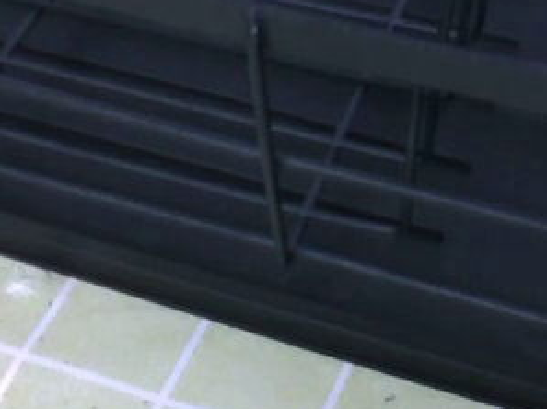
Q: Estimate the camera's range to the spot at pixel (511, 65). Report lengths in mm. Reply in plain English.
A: Looks like 235 mm.
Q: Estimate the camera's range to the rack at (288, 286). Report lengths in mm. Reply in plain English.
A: Looks like 336 mm.
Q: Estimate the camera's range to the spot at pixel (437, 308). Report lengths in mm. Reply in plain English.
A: Looks like 327 mm.
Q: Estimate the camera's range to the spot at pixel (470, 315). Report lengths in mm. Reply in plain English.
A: Looks like 324 mm.
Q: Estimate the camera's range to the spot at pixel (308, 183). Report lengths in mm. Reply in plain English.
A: Looks like 361 mm.
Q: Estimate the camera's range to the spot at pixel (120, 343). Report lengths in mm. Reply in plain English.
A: Looks like 342 mm.
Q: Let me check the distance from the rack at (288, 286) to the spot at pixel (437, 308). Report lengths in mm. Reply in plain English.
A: I'd say 45 mm.
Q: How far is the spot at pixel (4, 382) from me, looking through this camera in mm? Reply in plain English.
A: Roughly 337 mm from the viewpoint.
